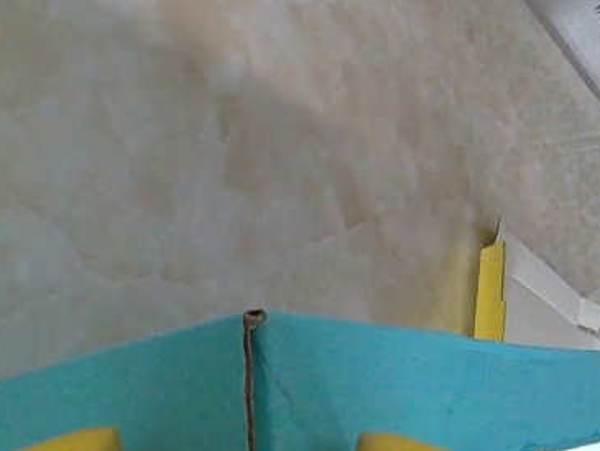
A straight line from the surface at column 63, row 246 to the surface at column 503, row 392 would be 5.4 inches long.
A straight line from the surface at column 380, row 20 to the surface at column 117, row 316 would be 9.6 inches long.
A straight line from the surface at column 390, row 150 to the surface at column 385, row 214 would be 1.5 inches long.
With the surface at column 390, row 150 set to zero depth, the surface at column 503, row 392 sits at -9.0 inches.
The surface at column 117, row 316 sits 8.6 inches from the camera.
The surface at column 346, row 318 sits 12.9 inches from the camera.
